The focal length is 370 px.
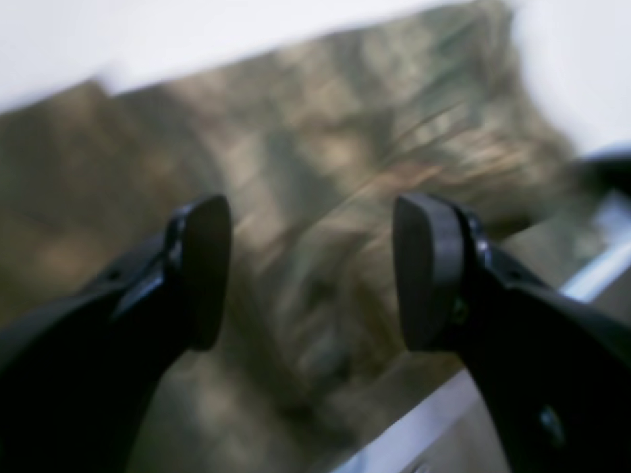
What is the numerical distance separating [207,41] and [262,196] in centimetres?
9.1

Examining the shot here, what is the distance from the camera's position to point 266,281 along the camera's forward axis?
8.04 inches

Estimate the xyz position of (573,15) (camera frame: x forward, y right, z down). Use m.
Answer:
(0.313, 0.224, -0.191)

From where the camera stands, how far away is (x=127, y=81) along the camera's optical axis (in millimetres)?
189

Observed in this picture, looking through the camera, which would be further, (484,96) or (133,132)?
(484,96)

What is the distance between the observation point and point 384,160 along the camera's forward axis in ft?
0.78

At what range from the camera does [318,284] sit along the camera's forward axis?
20.8cm

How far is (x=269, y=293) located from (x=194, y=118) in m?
0.10

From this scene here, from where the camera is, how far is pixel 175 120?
0.641ft

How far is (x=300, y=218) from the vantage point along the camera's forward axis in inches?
8.37

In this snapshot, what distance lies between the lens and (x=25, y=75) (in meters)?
0.17

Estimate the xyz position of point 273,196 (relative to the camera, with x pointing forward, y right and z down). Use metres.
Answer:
(0.209, -0.024, -0.023)

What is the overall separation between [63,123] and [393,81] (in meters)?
0.19

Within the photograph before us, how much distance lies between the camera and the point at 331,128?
0.739ft

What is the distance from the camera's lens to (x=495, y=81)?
0.27 metres

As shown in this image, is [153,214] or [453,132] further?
[453,132]

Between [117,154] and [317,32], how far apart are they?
0.14 meters

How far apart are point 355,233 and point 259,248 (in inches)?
2.21

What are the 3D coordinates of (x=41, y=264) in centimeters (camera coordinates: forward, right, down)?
(16.9, -12.6, 1.3)

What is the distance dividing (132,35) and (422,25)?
184 mm

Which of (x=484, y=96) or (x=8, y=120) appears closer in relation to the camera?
(x=8, y=120)
